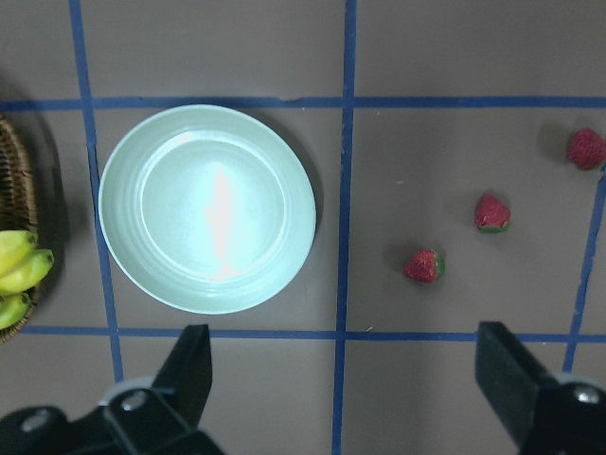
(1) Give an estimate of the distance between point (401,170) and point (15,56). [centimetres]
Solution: 36.6 centimetres.
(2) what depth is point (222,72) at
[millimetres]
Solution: 396 millimetres.
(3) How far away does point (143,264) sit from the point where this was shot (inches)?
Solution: 17.0 inches.
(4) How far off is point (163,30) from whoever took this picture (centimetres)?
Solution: 38.8 centimetres.
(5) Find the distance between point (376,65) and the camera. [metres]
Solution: 0.392 metres.
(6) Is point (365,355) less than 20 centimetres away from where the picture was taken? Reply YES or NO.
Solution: NO.
